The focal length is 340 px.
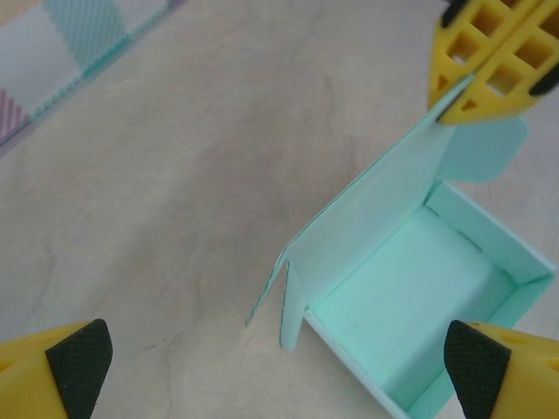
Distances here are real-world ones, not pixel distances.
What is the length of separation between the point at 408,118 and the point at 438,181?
13.3cm

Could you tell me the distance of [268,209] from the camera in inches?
13.06

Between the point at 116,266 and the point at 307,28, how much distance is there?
1.280 feet

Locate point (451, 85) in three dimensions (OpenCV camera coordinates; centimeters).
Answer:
(7.6, -5.4, 14.7)

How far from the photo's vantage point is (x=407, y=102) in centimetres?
40.3

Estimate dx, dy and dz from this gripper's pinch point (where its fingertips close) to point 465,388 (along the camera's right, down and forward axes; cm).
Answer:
(4.7, 1.0, -0.8)

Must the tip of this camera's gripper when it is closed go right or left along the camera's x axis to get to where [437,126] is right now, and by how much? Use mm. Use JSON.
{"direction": "right", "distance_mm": 81}

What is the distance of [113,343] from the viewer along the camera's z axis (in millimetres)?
271

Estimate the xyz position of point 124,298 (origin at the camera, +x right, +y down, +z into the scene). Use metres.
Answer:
(-0.127, 0.074, 0.288)

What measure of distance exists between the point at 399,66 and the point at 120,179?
36.1cm

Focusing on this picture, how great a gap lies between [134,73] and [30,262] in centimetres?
25.0

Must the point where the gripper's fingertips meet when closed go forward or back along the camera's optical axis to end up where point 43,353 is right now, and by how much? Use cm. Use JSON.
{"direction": "back", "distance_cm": 2.2}

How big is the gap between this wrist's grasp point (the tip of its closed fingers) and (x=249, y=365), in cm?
19.3

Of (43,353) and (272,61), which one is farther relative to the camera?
(272,61)

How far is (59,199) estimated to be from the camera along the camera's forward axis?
1.093 ft

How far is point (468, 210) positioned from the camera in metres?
0.289

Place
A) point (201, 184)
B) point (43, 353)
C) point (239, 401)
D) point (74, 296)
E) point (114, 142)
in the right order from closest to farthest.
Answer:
point (43, 353) → point (239, 401) → point (74, 296) → point (201, 184) → point (114, 142)

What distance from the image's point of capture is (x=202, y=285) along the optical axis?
295 millimetres

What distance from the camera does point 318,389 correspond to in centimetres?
25.7

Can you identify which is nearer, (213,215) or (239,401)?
(239,401)

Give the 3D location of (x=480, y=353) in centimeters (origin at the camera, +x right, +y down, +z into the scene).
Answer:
(4.8, 3.3, 7.8)

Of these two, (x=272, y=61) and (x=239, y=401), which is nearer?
(x=239, y=401)

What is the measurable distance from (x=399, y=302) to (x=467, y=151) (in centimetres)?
13.2

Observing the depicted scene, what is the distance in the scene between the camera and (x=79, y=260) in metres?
0.303

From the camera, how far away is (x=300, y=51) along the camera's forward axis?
446 mm

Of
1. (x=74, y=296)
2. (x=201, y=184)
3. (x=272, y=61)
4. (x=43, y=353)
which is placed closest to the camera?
(x=43, y=353)

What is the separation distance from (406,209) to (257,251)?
134 mm
